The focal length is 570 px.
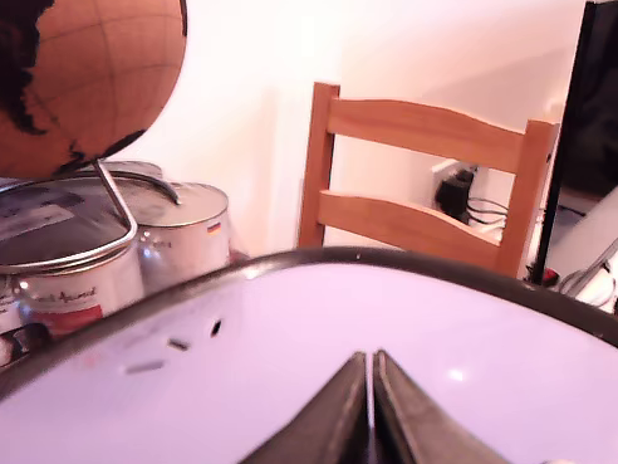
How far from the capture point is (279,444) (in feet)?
0.29

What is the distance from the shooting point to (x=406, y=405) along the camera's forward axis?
10.0 cm

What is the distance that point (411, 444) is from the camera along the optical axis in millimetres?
87

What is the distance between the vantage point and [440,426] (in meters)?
0.09
